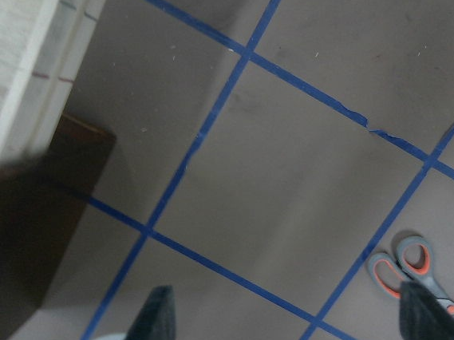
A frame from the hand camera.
(1) How far are the fingers' ends from the scissors? (Unit: cm) Leave out the unit.
Solution: 33.6
